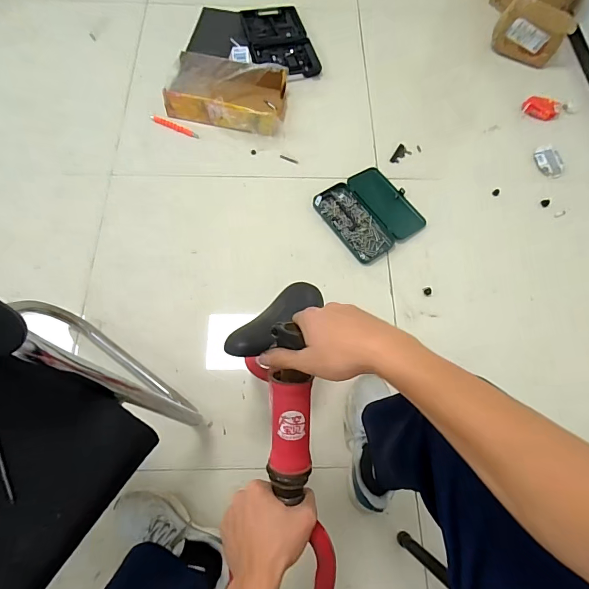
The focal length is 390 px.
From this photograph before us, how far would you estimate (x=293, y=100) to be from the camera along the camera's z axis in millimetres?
1249

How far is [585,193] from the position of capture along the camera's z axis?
3.731ft

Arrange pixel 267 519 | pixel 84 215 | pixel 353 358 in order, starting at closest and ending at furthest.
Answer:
1. pixel 353 358
2. pixel 267 519
3. pixel 84 215

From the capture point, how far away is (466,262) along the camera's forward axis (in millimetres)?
1042

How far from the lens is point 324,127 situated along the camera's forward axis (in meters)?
1.222

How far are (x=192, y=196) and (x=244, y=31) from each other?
2.229 feet

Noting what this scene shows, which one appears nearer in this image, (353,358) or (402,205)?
(353,358)

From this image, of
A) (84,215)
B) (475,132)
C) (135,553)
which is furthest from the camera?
(475,132)

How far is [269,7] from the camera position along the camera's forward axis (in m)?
1.365

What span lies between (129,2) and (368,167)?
109.5cm

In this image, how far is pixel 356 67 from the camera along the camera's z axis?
1300 millimetres

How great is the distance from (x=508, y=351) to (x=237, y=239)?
776 millimetres

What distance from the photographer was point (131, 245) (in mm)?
1027

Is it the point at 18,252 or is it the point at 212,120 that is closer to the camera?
the point at 18,252

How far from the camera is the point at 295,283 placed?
77.6 centimetres

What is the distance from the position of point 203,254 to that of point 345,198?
17.07 inches

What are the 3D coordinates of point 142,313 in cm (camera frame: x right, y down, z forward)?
(-38.7, 4.8, 98.3)

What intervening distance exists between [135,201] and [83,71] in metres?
0.566

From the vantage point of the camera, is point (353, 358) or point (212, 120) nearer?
point (353, 358)

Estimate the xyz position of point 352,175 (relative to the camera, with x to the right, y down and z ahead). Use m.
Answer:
(0.172, -0.351, 1.135)

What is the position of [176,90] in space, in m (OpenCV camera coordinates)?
(-0.348, -0.602, 1.139)

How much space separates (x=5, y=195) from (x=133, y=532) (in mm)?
910

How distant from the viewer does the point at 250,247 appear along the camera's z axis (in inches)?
42.12
